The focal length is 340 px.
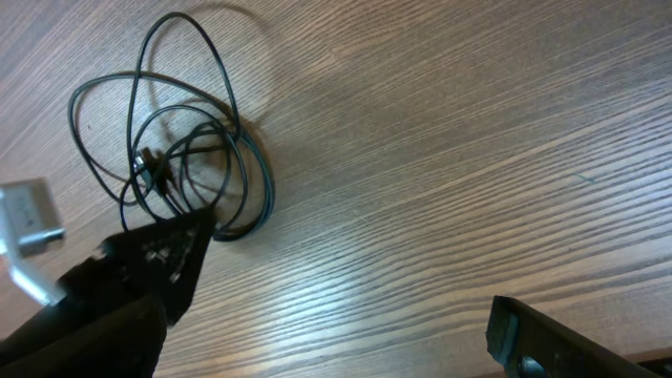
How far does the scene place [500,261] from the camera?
0.291 metres

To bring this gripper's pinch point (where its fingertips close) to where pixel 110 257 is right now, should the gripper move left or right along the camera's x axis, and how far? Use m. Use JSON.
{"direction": "left", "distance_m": 0.132}

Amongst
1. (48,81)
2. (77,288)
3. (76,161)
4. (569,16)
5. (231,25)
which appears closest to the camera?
(77,288)

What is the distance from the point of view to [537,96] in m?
0.237

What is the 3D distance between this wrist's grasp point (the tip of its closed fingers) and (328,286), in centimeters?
25.2

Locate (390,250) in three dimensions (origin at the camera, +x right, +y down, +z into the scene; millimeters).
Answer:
(52, 57, 309)

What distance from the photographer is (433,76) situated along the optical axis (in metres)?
0.246

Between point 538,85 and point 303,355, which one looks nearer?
point 538,85

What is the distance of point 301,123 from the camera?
28.0cm

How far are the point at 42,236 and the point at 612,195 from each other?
38.9cm

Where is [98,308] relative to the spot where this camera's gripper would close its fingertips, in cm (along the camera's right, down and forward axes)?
(-13.2, 3.3, 9.6)

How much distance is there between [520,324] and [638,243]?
26.1 centimetres

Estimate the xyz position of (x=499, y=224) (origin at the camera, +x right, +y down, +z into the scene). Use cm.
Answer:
(13.6, 3.0, 27.8)

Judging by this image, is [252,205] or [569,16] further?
[252,205]

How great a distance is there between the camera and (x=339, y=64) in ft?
0.842

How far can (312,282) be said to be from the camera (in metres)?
0.341

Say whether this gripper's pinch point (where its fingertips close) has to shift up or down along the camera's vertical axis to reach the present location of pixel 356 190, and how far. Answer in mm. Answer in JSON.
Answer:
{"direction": "up", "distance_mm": 33}

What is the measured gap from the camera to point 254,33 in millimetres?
261

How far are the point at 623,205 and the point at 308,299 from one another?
28.1 cm

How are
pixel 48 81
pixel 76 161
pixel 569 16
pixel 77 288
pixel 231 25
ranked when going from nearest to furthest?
pixel 77 288 → pixel 569 16 → pixel 231 25 → pixel 48 81 → pixel 76 161

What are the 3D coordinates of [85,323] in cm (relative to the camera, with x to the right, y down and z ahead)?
(-13.7, 7.6, 18.7)

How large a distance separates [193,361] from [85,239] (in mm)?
198

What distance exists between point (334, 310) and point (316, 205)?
11.9 cm

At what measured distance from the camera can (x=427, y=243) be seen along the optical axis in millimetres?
298

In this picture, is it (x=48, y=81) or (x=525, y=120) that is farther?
(x=48, y=81)

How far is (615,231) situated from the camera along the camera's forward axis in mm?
261

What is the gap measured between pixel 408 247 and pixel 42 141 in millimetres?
381
